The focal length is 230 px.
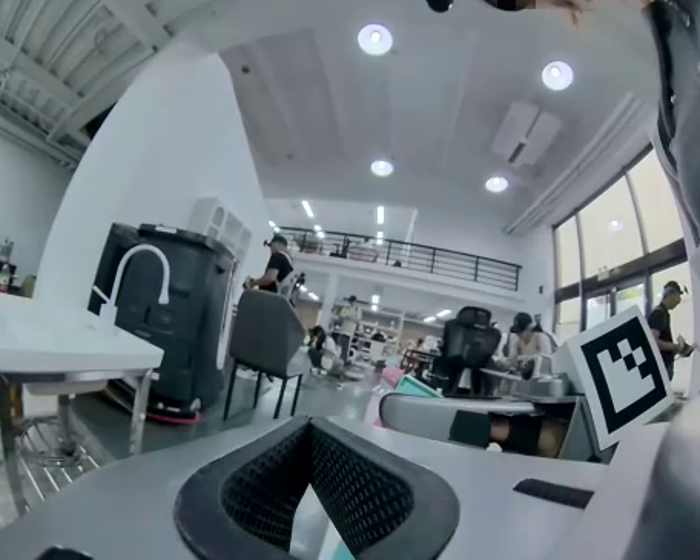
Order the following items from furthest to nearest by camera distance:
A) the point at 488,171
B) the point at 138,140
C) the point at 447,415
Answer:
the point at 488,171
the point at 138,140
the point at 447,415

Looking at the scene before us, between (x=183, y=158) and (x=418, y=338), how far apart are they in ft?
21.49

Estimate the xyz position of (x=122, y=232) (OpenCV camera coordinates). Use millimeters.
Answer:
(-1251, -309, 920)

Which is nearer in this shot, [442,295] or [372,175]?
[442,295]

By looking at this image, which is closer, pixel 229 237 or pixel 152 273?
pixel 152 273

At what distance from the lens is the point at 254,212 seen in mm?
3551

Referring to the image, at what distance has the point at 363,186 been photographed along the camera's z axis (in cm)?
663.7

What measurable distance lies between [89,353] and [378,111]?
6.36m

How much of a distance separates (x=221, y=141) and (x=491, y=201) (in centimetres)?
693.8

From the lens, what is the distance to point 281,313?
1.09 metres

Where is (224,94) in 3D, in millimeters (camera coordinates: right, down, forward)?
(-1446, -2415, 2271)

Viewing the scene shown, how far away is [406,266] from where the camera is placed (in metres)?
6.55

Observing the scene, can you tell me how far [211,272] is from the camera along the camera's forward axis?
3.582 feet

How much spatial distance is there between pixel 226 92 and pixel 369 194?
15.688 ft

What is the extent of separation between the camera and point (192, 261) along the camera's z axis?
1.02m

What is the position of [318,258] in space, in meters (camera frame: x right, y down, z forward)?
(-0.834, -0.588, 6.225)

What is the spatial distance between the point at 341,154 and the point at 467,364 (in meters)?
6.43

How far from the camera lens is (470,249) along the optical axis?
6.26 m

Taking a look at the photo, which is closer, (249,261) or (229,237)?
(229,237)

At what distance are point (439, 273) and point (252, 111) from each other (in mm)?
6394

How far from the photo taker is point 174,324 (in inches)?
36.17

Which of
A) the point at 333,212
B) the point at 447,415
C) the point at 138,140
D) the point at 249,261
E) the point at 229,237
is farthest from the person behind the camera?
the point at 333,212

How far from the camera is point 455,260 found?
6.28 metres
